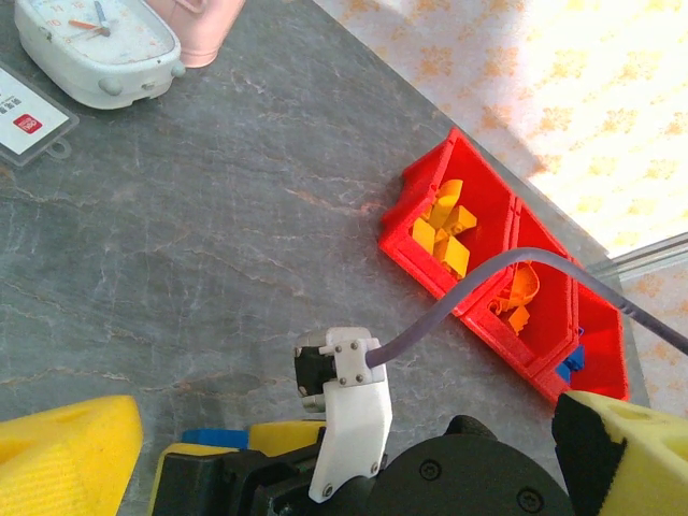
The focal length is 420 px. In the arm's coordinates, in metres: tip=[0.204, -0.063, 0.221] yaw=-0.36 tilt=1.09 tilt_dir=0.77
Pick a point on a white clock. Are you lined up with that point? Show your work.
White clock: pixel (111, 53)
Spot straight below the gripper: (120, 454)
Gap right in the image ≈ -0.070 m
Gap up in the image ≈ 0.255 m
Image right, in the arm's axes = (cos(yaw), sin(yaw)) = (cos(-0.36), sin(-0.36)) = (0.936, -0.352)
Image up, in the arm's axes = (-sin(yaw), cos(yaw)) = (0.352, 0.936)
Move = gap right × image right + gap up × image up = -0.070 × (0.936, -0.352) + 0.255 × (0.352, 0.936) = (0.024, 0.263) m
New position = tip + move = (0.204, -0.063) + (0.024, 0.263) = (0.228, 0.200) m
Distance to move = √(0.024² + 0.263²) = 0.264 m
Lined up (within 0.02 m)? 0.264 ≥ 0.02, so no
